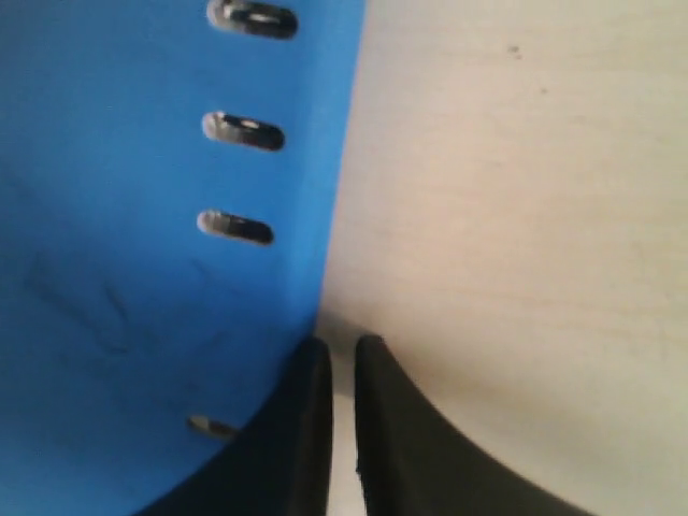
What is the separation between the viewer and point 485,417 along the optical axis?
0.11 meters

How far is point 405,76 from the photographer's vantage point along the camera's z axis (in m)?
0.10

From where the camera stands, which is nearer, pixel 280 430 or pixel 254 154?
pixel 280 430

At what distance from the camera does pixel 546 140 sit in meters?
0.09

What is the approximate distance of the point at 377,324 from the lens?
0.12 m

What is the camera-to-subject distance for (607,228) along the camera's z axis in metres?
0.09

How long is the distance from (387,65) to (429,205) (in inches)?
1.14

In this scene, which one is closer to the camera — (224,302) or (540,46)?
(540,46)

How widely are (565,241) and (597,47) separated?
0.03 m

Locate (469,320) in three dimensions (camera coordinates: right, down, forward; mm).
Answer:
(26, 18, 109)

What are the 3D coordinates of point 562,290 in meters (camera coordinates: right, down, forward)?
(0.040, 0.010, 0.097)

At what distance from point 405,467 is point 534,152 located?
0.189 feet

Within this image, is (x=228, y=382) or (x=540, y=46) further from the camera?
(x=228, y=382)

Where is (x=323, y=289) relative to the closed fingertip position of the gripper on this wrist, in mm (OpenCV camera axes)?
(-6, -21, 3)

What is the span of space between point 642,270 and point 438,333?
0.04m

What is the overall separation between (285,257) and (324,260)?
10 millimetres

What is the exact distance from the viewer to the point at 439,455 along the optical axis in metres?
0.07

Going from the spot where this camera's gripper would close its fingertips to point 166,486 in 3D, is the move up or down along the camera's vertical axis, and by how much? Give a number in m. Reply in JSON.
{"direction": "down", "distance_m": 0.030}

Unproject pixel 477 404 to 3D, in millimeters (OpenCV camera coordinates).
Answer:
(28, 36, 112)

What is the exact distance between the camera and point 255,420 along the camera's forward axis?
84 millimetres

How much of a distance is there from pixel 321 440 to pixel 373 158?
56mm

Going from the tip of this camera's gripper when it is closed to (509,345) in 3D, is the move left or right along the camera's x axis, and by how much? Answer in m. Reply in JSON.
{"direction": "right", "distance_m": 0.031}

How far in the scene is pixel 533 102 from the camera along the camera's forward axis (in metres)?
0.09

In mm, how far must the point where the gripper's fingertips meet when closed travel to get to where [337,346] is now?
9

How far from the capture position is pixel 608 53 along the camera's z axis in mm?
85
